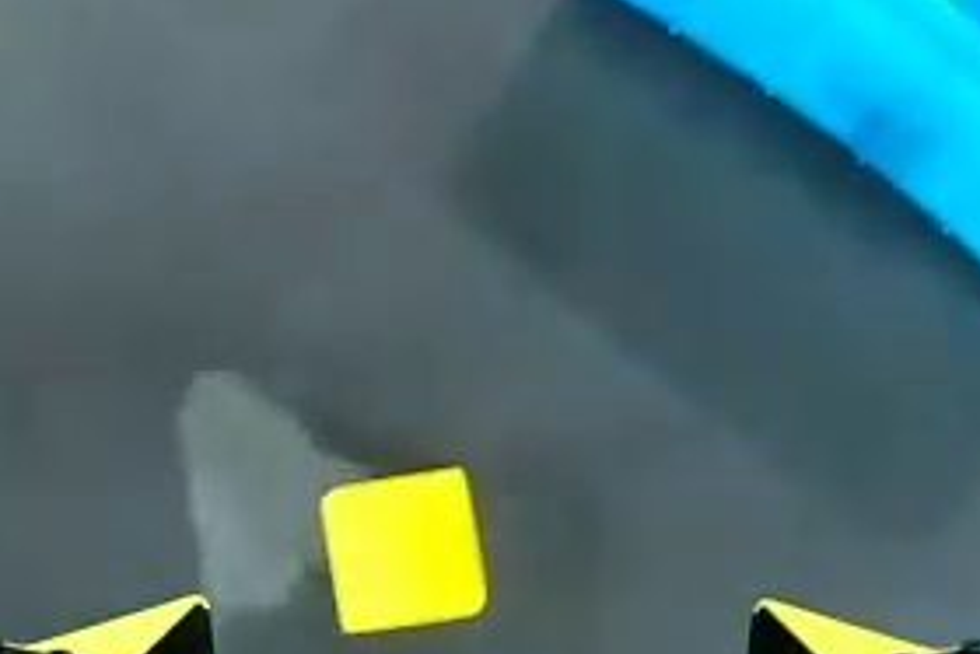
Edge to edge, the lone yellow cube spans 3cm.
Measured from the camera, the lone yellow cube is 15cm away.
